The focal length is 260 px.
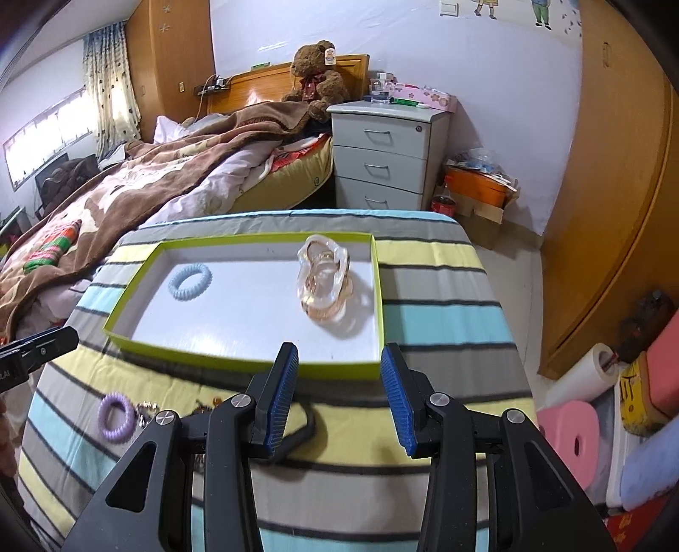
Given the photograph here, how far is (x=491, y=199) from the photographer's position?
0.943 metres

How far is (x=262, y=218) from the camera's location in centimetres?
36.8

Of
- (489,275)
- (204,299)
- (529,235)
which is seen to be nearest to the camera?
(204,299)

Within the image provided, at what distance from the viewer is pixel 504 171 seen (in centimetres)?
100.4

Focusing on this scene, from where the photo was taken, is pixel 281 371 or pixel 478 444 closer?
pixel 478 444

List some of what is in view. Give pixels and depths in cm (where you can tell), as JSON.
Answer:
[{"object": "purple spiral hair tie", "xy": [117, 411]}, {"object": "blue spiral hair tie", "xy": [190, 280]}, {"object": "grey nightstand", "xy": [386, 157], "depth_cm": 87.2}, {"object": "striped cloth", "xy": [441, 319], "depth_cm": 23.1}, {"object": "green-rimmed white tray", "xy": [238, 360], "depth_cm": 17.4}]

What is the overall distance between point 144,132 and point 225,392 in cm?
275.7

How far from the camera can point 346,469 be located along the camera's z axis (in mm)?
145

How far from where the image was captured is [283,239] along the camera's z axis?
0.283 m

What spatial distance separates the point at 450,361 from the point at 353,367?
88 mm

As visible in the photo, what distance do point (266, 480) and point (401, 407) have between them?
132 millimetres

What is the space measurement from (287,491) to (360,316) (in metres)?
0.161

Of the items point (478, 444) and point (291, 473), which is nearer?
point (478, 444)

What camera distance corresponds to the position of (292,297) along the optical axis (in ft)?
0.835

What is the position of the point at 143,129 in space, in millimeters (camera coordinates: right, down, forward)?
(-1858, -1488, 1642)

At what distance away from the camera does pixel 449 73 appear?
842mm

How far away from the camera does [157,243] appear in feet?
1.139

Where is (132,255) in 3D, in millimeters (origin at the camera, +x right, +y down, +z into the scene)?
(-339, -49, 332)
